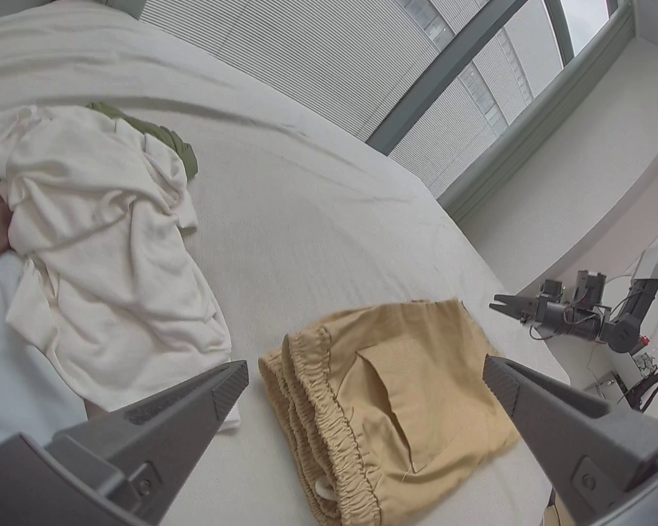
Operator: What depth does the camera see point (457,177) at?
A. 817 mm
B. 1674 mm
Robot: B.
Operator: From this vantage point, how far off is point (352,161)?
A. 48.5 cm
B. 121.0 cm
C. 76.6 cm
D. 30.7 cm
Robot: C.
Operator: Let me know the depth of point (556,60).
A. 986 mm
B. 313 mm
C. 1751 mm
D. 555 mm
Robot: A.
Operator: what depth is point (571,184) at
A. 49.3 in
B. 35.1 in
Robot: A.
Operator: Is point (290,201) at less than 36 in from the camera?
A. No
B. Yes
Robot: B.
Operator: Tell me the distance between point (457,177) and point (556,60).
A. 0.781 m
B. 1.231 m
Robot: B.
